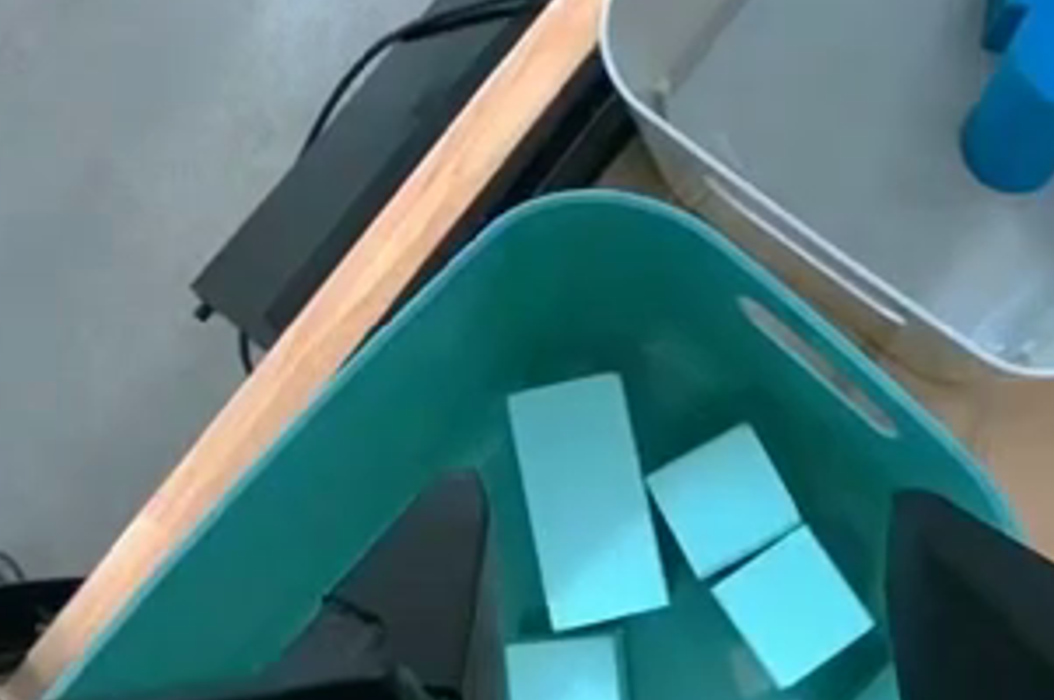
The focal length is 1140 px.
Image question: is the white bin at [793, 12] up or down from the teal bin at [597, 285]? up
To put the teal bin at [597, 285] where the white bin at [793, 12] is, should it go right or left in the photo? right
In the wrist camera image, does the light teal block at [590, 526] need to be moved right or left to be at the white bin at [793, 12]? right
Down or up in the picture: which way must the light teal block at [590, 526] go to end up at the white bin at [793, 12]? up
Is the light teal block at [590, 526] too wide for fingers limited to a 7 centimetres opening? no
